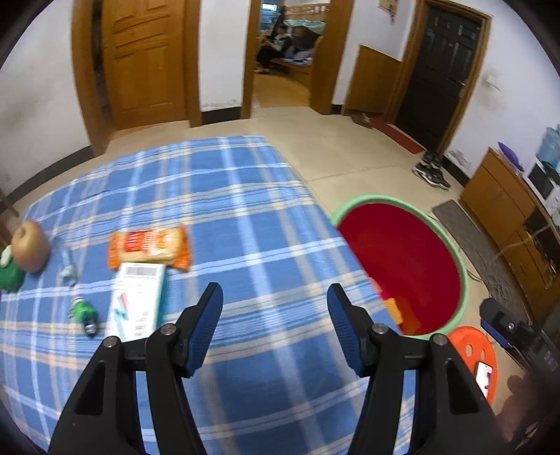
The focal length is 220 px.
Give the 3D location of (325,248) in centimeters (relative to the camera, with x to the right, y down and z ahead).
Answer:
(5.3, 1.8, 23.4)

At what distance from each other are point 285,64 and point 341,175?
3271mm

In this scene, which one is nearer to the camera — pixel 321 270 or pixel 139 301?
pixel 139 301

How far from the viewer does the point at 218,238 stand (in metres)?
0.226

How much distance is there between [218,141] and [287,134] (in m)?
1.405

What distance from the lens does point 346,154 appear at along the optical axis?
149.3cm

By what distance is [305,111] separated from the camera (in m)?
2.013

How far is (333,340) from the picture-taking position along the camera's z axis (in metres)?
0.170

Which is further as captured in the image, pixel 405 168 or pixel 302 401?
pixel 405 168

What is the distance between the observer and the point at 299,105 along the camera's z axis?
2128mm

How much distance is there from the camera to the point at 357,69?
64.70 inches

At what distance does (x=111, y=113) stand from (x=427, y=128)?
3.503 metres

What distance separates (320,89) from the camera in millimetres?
1915

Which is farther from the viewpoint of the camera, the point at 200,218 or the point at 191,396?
the point at 200,218

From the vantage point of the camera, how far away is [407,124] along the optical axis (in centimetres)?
211.4

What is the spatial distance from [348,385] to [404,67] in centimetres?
294.9

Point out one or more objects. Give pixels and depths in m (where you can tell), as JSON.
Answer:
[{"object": "white box", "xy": [138, 301], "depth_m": 0.150}, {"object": "orange snack packet", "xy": [151, 248], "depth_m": 0.183}, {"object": "blue checked tablecloth", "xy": [216, 196], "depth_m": 0.264}, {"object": "small green bottle", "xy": [84, 313]}, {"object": "apple", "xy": [29, 250]}]

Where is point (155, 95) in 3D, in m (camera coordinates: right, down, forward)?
(-1.060, -1.182, 1.370)
